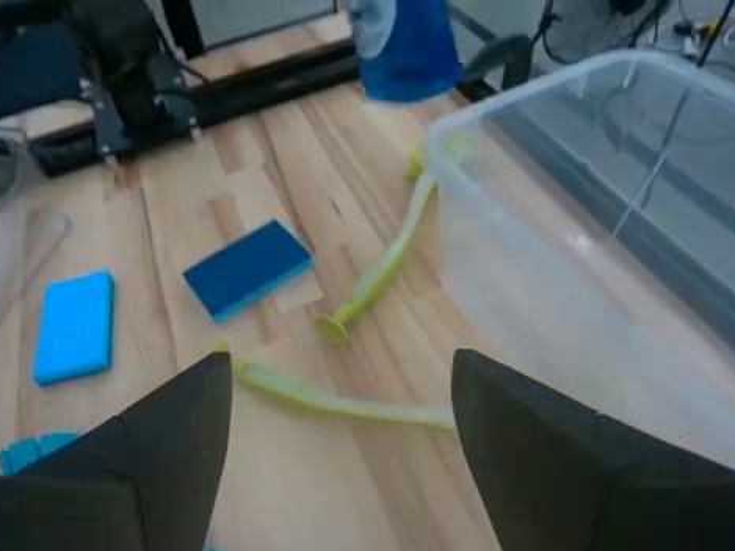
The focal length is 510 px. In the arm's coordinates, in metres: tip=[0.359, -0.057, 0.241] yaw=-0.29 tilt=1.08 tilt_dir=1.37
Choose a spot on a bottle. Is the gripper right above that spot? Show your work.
Bottle: pixel (401, 32)
Spot straight below the gripper: below the image
Gap right in the image ≈ 0.039 m
Gap up in the image ≈ 0.212 m
Image right, in the arm's axes = (cos(yaw), sin(yaw)) = (cos(-0.29), sin(-0.29)) = (0.958, -0.286)
Image up, in the arm's axes = (-sin(yaw), cos(yaw)) = (0.286, 0.958)
Move = gap right × image right + gap up × image up = 0.039 × (0.958, -0.286) + 0.212 × (0.286, 0.958) = (0.098, 0.192) m
Goal = tip + move = (0.359, -0.057) + (0.098, 0.192) = (0.457, 0.135) m
Distance to move = √(0.098² + 0.192²) = 0.216 m
Lined up (within 0.02 m)? 0.216 ≥ 0.02, so no
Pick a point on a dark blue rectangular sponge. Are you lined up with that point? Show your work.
Dark blue rectangular sponge: pixel (265, 257)
Spot straight below the gripper: below the image
Gap right in the image ≈ -0.080 m
Gap up in the image ≈ 0.266 m
Image right, in the arm's axes = (cos(yaw), sin(yaw)) = (cos(-0.29), sin(-0.29)) = (0.958, -0.286)
Image up, in the arm's axes = (-sin(yaw), cos(yaw)) = (0.286, 0.958)
Move = gap right × image right + gap up × image up = -0.080 × (0.958, -0.286) + 0.266 × (0.286, 0.958) = (-0.001, 0.278) m
Goal = tip + move = (0.359, -0.057) + (-0.001, 0.278) = (0.358, 0.221) m
Distance to move = √((-0.001)² + 0.278²) = 0.278 m
Lined up (within 0.02 m)? 0.278 ≥ 0.02, so no
